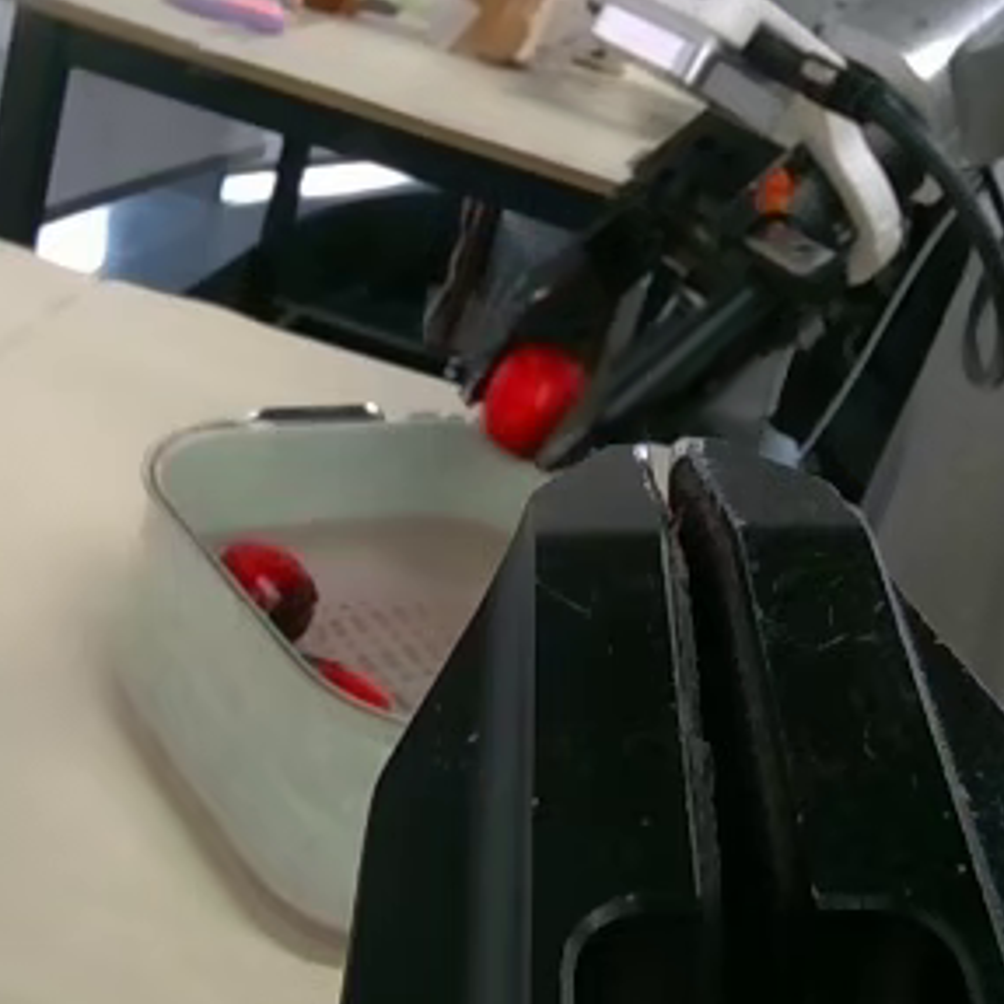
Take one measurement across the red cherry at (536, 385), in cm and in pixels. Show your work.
Real size ≈ 2.8 cm
Opposite edges: (495, 439), (561, 353)
Size in the image = √((561 − 495)² + (439 − 353)²) = 108 px
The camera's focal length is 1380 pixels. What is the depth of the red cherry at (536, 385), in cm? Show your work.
Depth = focal length × real size / size in the image = 1380 × 2.8 / 108 = 35.8 cm
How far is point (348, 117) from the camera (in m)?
1.199
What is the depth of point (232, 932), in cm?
32.4
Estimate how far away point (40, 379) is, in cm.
57.4
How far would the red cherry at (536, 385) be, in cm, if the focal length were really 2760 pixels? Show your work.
Depth = focal length × real size / size in the image = 2760 × 2.8 / 108 = 71.6 cm
